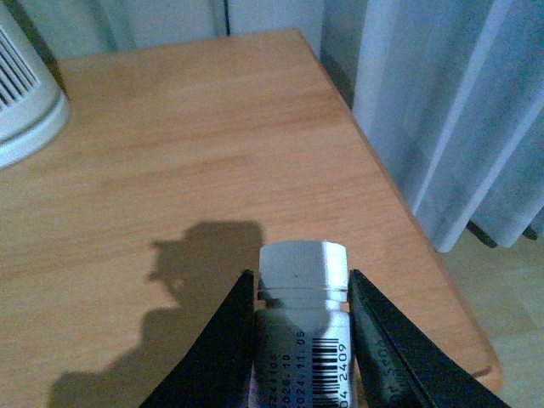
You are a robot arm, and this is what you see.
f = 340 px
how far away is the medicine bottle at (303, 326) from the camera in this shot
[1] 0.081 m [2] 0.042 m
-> 1
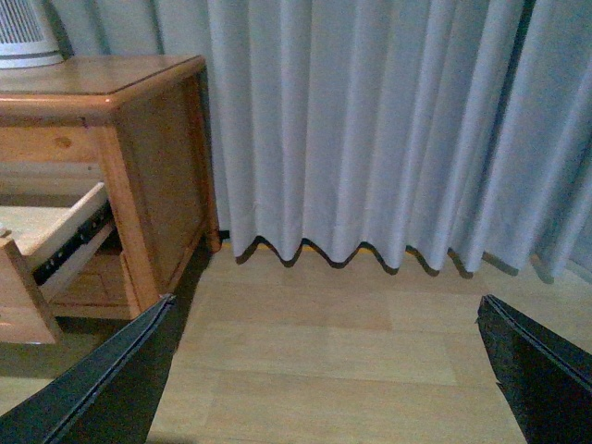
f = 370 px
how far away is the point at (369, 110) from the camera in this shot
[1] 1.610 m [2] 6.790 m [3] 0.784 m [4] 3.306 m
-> 3
